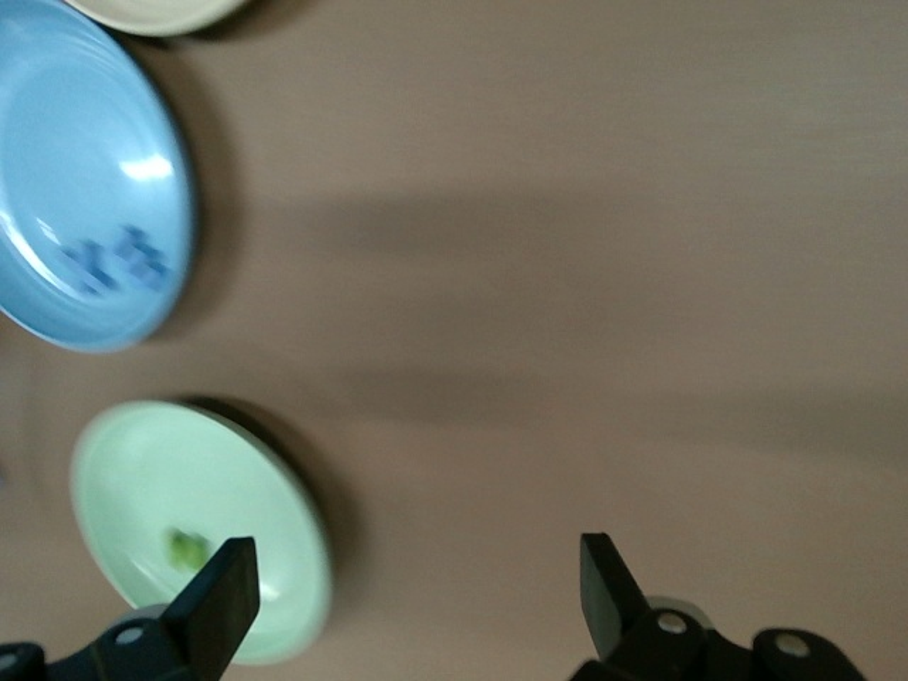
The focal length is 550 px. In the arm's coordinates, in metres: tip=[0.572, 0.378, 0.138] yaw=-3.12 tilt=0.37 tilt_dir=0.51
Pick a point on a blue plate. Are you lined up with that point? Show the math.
Blue plate: pixel (95, 192)
Going straight down, the gripper lands at: (517, 387)
Gap right in the image ≈ -0.262 m
Gap up in the image ≈ 0.101 m
Image right, in the arm's axes = (cos(yaw), sin(yaw)) = (cos(-3.12), sin(-3.12)) = (-1.000, -0.022)
Image up, in the arm's axes = (-sin(yaw), cos(yaw)) = (0.022, -1.000)
Move = gap right · image right + gap up · image up = -0.262 · (-1.000, -0.022) + 0.101 · (0.022, -1.000) = (0.264, -0.095) m
Goal = tip + move = (0.572, 0.378) + (0.264, -0.095) = (0.836, 0.283) m
Distance to move = √(0.264² + (-0.095)²) = 0.281 m
Lined up (within 0.02 m)? 0.281 ≥ 0.02, so no
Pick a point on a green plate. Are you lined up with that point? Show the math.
Green plate: pixel (172, 481)
Going straight down, the gripper lands at: (517, 387)
Gap right in the image ≈ -0.242 m
Gap up in the image ≈ -0.095 m
Image right, in the arm's axes = (cos(yaw), sin(yaw)) = (cos(-3.12), sin(-3.12)) = (-1.000, -0.022)
Image up, in the arm's axes = (-sin(yaw), cos(yaw)) = (0.022, -1.000)
Move = gap right · image right + gap up · image up = -0.242 · (-1.000, -0.022) + (-0.095) · (0.022, -1.000) = (0.240, 0.100) m
Goal = tip + move = (0.572, 0.378) + (0.240, 0.100) = (0.812, 0.478) m
Distance to move = √(0.240² + 0.100²) = 0.260 m
Lined up (within 0.02 m)? 0.260 ≥ 0.02, so no
